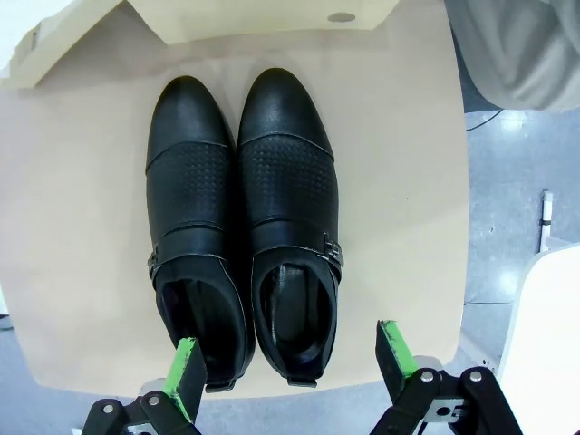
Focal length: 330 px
1. Who's closer to the camera, the surface at x=281, y=177 or the surface at x=488, y=326?
A. the surface at x=281, y=177 B. the surface at x=488, y=326
A
2. Which is nearer in depth, the surface at x=276, y=80 or the surface at x=447, y=333?
A. the surface at x=276, y=80 B. the surface at x=447, y=333
A
3. The surface at x=300, y=209 or the surface at x=510, y=236: which one is nearer the camera?
A. the surface at x=300, y=209 B. the surface at x=510, y=236
A
4. What's the distance from my viewpoint to the surface at x=357, y=66?
A. 28 cm B. 53 cm C. 99 cm
A
5. Please compute the straight-line distance between the surface at x=276, y=80 and the surface at x=447, y=333.
A. 31 cm B. 49 cm
A
6. The surface at x=488, y=326 is how far from the surface at x=357, y=66?
A. 237 cm B. 134 cm
B
